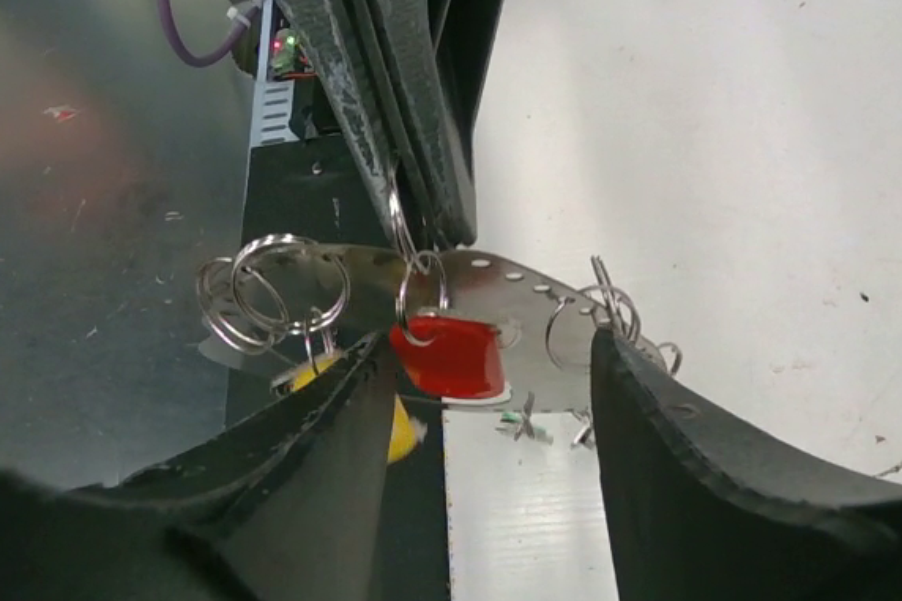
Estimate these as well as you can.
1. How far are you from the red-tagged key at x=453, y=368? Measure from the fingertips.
Approximately 14 millimeters
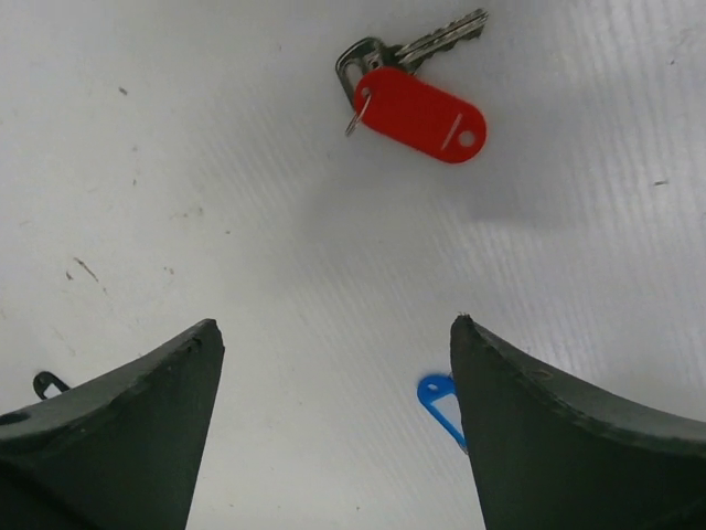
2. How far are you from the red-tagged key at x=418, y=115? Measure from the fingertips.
Approximately 79 millimeters
